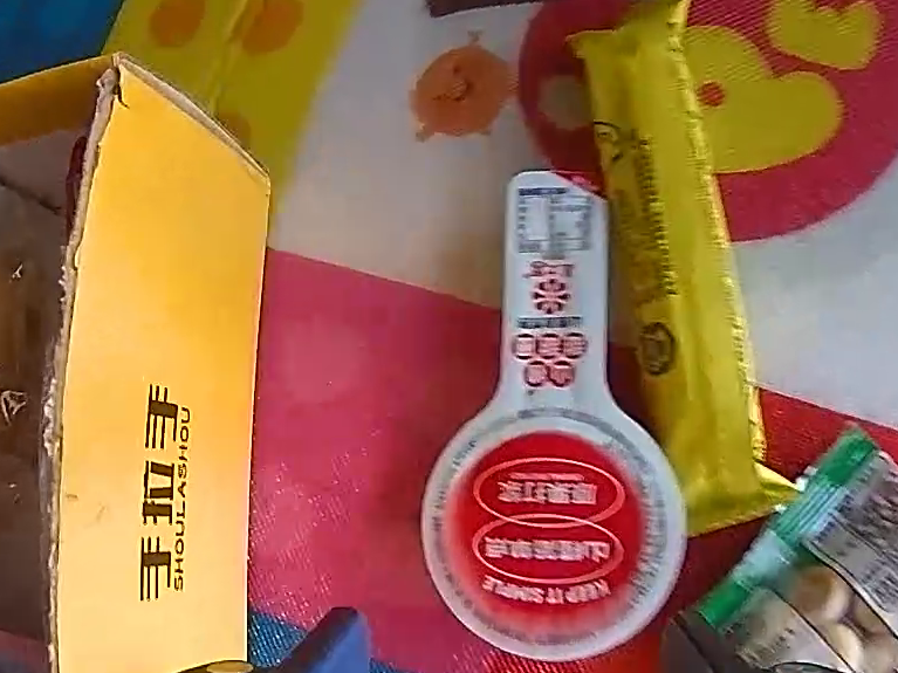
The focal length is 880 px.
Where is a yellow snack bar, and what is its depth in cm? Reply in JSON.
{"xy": [646, 121], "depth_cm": 19.1}
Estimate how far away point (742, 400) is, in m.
0.181
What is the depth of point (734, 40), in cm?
21.0
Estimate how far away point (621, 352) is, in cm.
20.0
